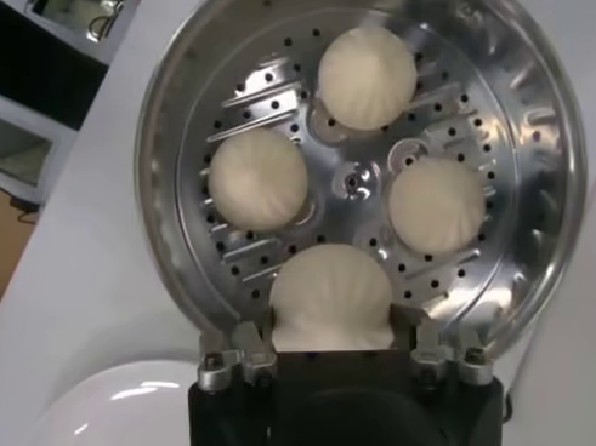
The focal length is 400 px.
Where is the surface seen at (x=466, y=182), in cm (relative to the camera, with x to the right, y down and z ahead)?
(12.3, -3.0, 28.4)

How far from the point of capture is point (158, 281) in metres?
0.47

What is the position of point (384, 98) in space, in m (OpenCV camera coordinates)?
(0.062, -0.089, 0.283)

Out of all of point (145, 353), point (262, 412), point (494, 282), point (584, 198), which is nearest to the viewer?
point (262, 412)

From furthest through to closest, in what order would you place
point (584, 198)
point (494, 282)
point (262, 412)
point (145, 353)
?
point (145, 353), point (494, 282), point (584, 198), point (262, 412)

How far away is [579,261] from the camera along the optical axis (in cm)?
46.7

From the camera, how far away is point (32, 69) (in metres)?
0.85

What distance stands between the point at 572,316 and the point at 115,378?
0.54 m

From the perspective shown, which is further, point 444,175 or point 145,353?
point 145,353

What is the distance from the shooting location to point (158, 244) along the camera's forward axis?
0.25 meters

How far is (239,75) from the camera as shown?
0.32 m

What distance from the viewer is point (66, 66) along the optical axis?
2.971 ft

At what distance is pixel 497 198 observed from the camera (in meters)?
0.30

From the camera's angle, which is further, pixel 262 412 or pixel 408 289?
pixel 408 289

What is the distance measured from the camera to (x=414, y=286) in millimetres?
312

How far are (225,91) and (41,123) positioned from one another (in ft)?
2.85

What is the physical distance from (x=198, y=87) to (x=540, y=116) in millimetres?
248

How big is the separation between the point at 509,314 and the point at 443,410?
171 millimetres

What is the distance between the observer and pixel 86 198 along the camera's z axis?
47.3 centimetres

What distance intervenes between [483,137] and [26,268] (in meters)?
0.50

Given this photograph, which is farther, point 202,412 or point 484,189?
point 484,189

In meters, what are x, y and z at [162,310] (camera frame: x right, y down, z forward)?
(-0.156, 0.102, 0.469)

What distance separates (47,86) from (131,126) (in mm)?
571
